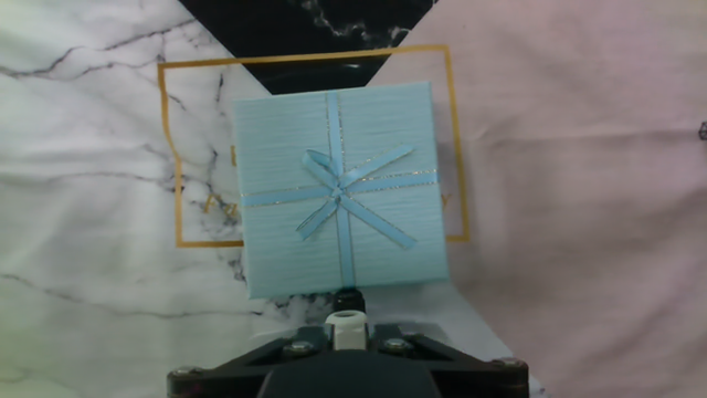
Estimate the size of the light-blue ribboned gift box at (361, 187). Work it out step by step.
Real size ≈ 14.9 cm
Edge pixels: (240, 199), (437, 180)
Size in pixels = √((437 - 240)² + (199 - 180)²) = 198 px
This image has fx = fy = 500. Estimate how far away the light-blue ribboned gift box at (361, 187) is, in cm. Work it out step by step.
Distance = focal length · real size / size in pixels = 500 · 14.9 / 198 = 37.6 cm
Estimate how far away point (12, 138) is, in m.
0.439
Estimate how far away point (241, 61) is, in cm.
44.5
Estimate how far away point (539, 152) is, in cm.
44.6
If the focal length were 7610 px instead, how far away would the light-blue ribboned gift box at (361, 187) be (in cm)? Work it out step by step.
Distance = focal length · real size / size in pixels = 7610 · 14.9 / 198 = 572.7 cm
